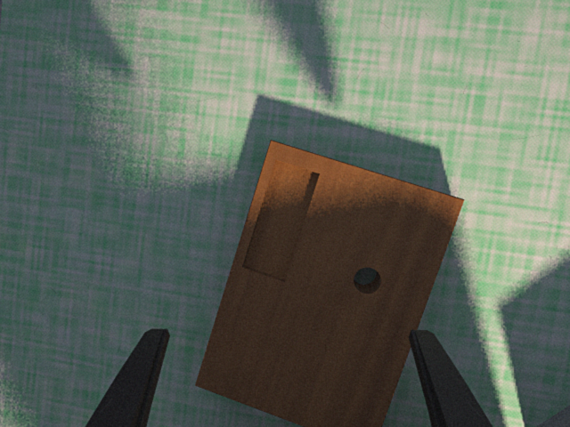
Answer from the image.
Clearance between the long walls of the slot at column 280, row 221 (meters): 0.02
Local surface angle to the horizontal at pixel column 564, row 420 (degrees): 90
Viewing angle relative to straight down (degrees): 7
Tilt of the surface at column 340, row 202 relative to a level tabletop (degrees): 0
